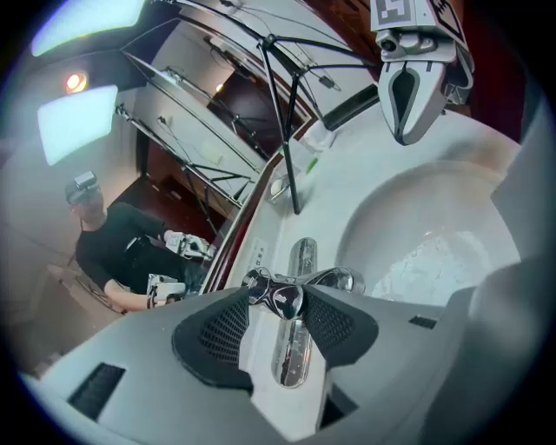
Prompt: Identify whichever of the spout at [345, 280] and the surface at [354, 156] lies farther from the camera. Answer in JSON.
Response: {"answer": "surface at [354, 156]"}

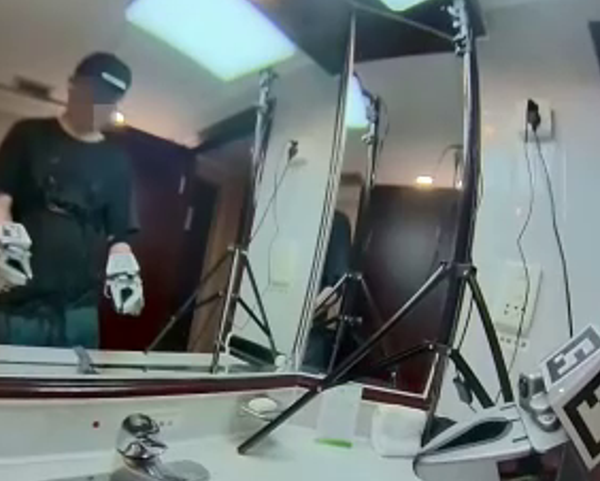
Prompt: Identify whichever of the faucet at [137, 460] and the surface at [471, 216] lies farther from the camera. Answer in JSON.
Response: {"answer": "surface at [471, 216]"}

